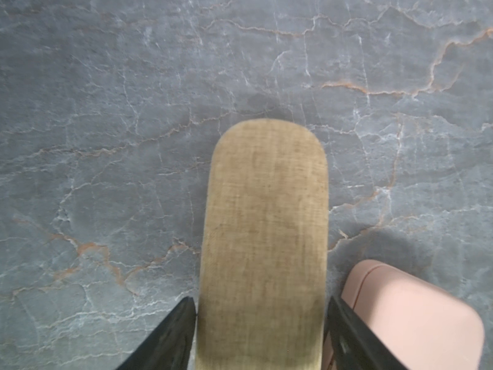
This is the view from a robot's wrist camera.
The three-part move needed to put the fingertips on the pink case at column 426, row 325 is 8.4 cm to the right, 2.0 cm down and 0.3 cm forward.
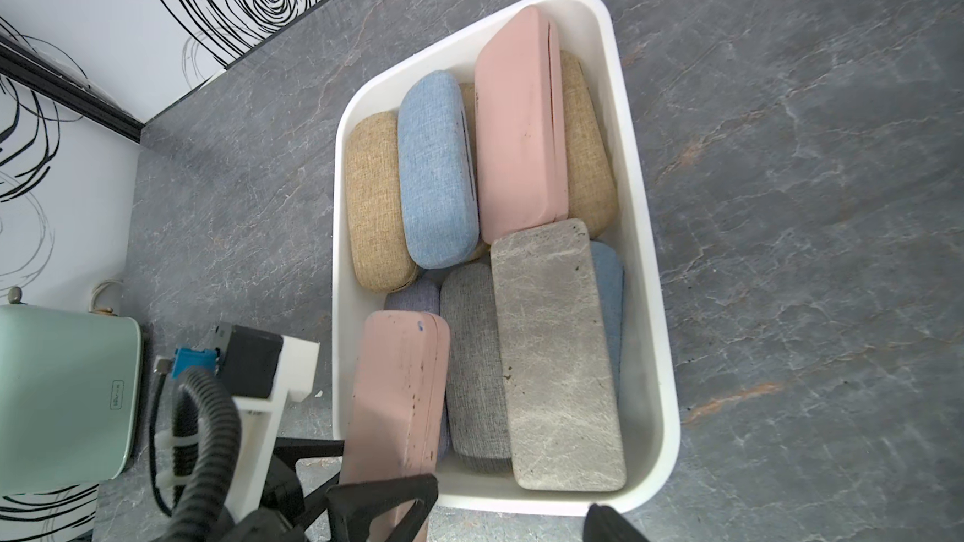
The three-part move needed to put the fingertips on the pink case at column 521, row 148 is 6.3 cm to the right, 7.0 cm up and 23.3 cm forward.
